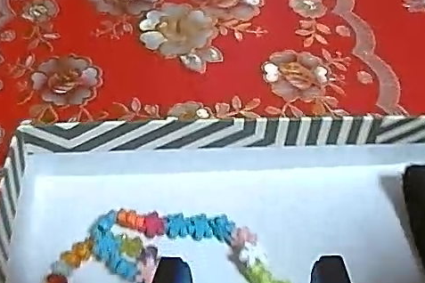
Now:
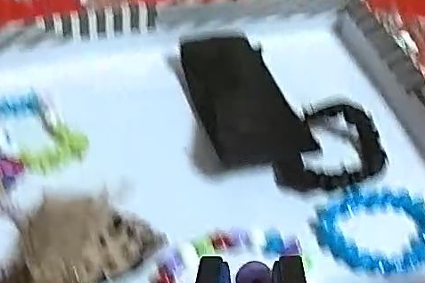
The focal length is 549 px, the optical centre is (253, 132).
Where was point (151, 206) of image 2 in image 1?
out of view
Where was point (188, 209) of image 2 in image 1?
out of view
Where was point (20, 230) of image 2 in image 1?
out of view
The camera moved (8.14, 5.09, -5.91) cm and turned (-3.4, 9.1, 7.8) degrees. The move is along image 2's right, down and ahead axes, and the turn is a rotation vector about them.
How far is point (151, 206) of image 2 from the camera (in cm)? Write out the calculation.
Match in image 1: out of view, so can't triangulate
Depth by eye ~ 28.0 cm
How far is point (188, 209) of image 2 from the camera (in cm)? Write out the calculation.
Match in image 1: out of view, so can't triangulate
Depth by eye ~ 28.3 cm
